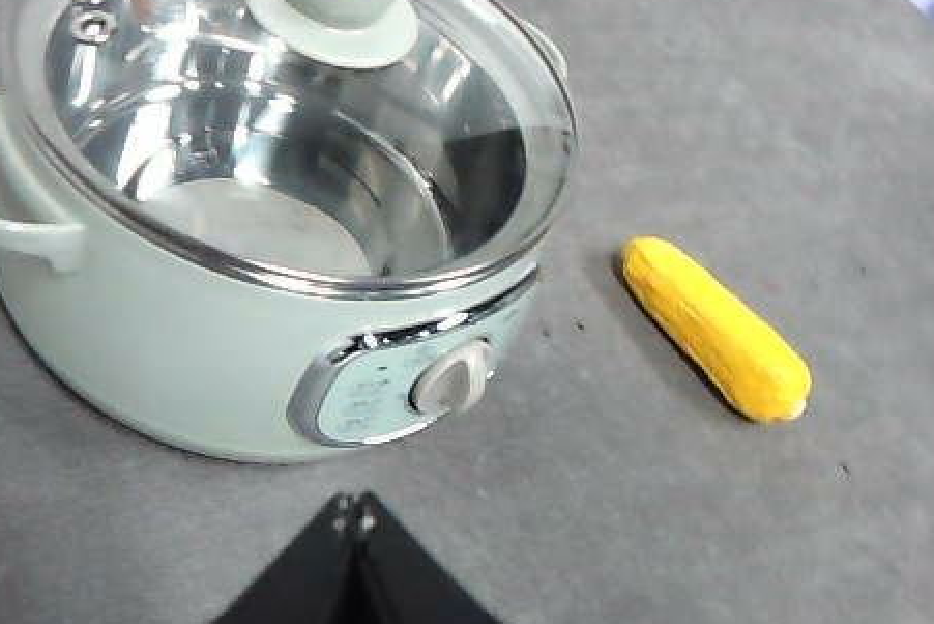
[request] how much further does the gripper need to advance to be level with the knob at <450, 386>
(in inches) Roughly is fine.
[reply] Roughly 9 in ahead of the tips.
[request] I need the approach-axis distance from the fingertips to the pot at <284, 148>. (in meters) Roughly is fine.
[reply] Approximately 0.39 m.
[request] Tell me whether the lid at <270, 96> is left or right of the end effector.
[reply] Left, no doubt.
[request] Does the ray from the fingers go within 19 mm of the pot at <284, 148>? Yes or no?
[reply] no
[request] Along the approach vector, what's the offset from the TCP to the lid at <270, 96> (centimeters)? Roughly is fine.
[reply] Close to 38 cm.
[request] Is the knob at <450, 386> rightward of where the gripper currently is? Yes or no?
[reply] yes
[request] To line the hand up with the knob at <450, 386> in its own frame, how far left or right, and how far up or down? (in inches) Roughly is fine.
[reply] It's 2 in right and 3 in down in the gripper's frame.
